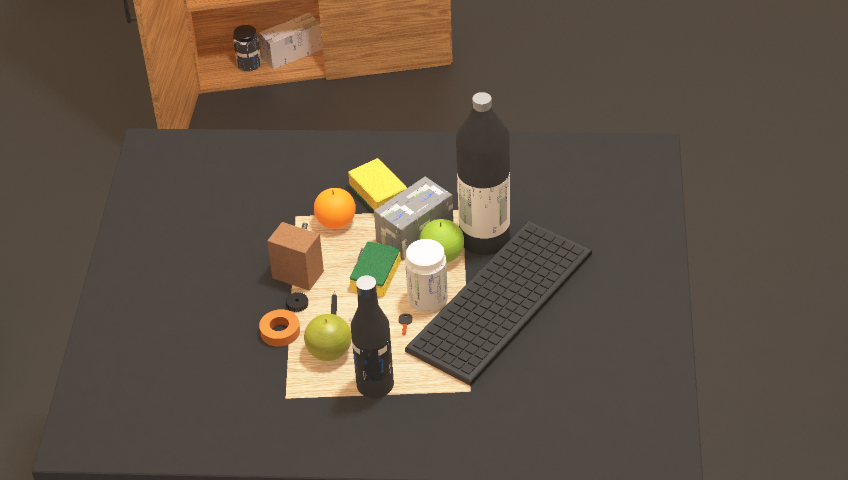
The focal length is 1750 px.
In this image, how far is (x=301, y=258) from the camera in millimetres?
2894

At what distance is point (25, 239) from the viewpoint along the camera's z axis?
442.0cm

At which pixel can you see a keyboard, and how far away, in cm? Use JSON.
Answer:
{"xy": [498, 302], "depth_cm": 288.4}

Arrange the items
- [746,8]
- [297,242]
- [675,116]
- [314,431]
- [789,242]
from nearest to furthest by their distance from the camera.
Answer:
[314,431] < [297,242] < [789,242] < [675,116] < [746,8]

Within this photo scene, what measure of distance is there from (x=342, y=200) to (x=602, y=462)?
676 mm

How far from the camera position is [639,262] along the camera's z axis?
2.962 metres

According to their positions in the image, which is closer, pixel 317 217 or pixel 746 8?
pixel 317 217

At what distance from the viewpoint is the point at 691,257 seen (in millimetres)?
4282

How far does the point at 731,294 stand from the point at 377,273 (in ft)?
4.941

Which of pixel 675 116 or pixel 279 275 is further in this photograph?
pixel 675 116

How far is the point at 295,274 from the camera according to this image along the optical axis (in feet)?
9.616

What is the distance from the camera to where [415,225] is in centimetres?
295.8

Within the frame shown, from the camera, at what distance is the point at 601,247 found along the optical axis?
2991 mm

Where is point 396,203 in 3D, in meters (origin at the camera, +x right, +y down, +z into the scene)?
(-0.047, -0.062, 2.980)

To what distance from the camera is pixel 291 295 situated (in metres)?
2.923

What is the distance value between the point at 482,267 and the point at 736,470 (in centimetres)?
111.9

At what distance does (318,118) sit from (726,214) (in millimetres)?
1125

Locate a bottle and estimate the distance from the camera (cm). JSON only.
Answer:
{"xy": [371, 342], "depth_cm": 267.8}

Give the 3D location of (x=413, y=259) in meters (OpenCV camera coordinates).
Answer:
(-0.017, 0.032, 2.827)
